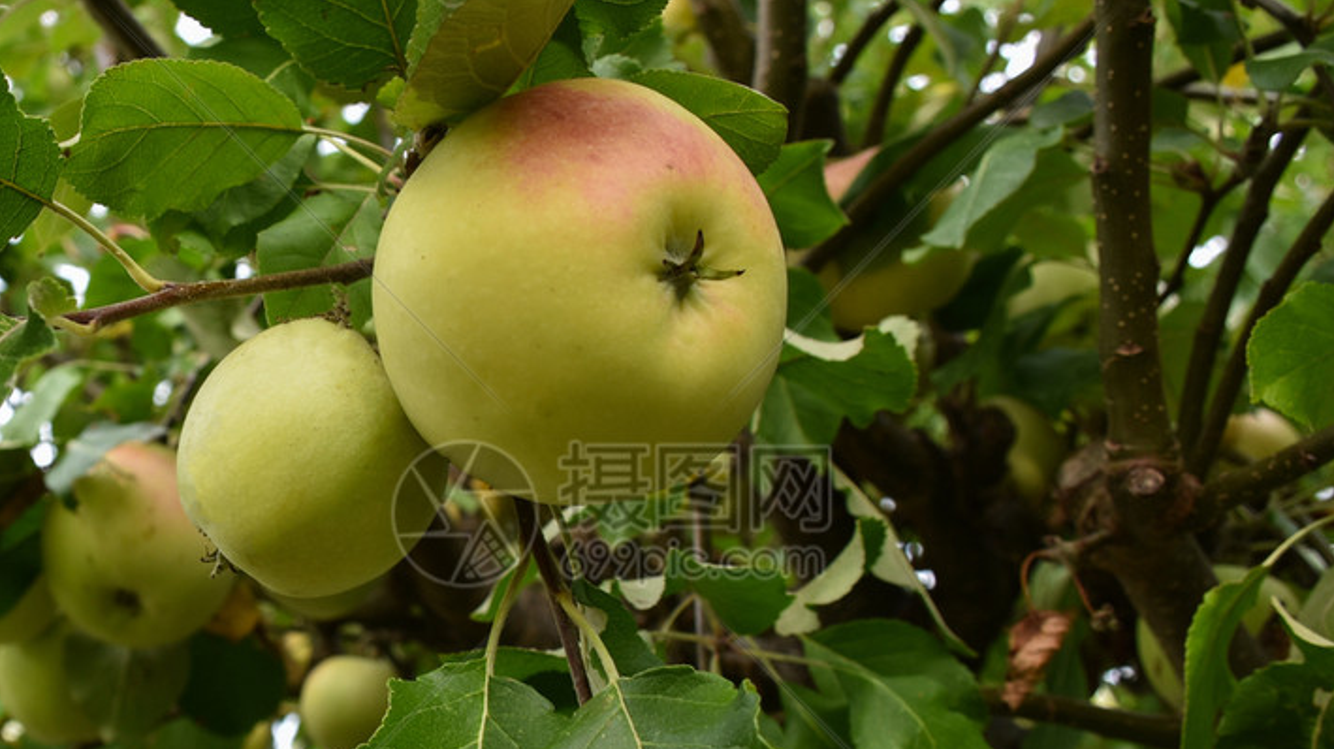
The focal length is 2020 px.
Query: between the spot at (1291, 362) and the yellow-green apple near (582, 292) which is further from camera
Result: Between the spot at (1291, 362) and the yellow-green apple near (582, 292), the greater distance from the camera belongs to the spot at (1291, 362).
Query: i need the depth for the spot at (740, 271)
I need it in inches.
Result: From where the picture was taken, the spot at (740, 271) is about 14.1 in away.
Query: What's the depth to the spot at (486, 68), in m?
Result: From the lens, the spot at (486, 68) is about 0.352 m away.
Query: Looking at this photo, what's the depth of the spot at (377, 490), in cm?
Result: The spot at (377, 490) sits 37.7 cm from the camera.
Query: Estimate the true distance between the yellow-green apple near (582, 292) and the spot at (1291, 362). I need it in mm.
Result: Measured point to point, the yellow-green apple near (582, 292) and the spot at (1291, 362) are 204 mm apart.
